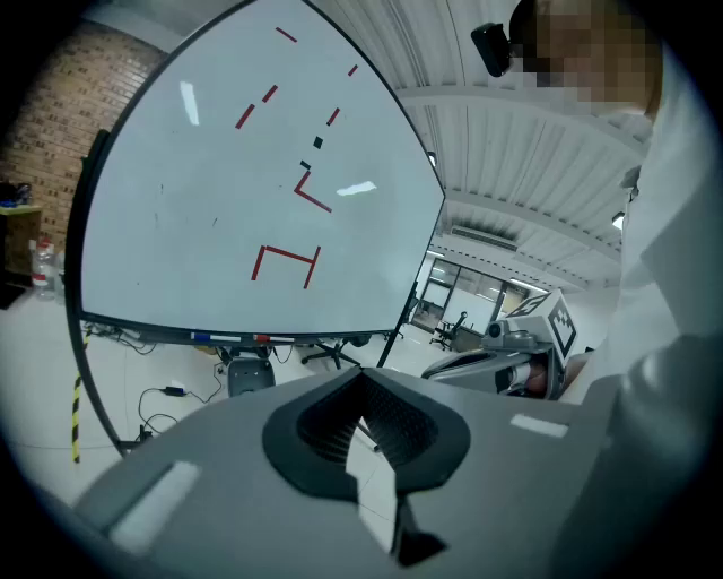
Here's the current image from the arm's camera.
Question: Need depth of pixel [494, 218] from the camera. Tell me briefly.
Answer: Looks like 100.0 inches.

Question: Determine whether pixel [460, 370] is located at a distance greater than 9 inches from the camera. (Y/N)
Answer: N

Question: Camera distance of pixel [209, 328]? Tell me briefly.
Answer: About 11.7 inches.

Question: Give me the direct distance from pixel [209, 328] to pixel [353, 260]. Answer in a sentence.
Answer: I get 17.3 inches.

